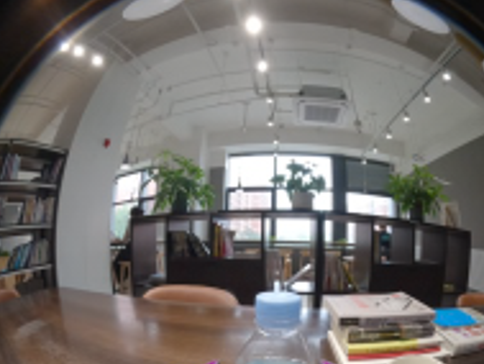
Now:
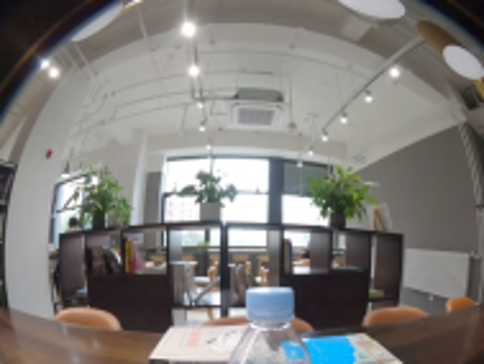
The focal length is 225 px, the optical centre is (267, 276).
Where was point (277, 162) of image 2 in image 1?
[339, 160]
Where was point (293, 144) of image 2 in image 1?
[356, 142]
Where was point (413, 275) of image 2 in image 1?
[475, 273]
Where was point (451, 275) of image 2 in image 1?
out of view
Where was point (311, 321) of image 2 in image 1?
hidden
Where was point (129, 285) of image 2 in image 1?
[218, 270]
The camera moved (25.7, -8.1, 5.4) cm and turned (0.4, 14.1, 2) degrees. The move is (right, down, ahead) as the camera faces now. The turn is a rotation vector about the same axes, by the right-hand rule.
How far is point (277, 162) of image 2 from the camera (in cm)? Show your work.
Match in image 1: (339, 160)
Lens distortion: too large to triangulate
Estimated depth: about 571.2 cm
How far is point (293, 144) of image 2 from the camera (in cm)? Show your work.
Match in image 1: (356, 142)
Lens distortion: too large to triangulate
Estimated depth: about 519.7 cm
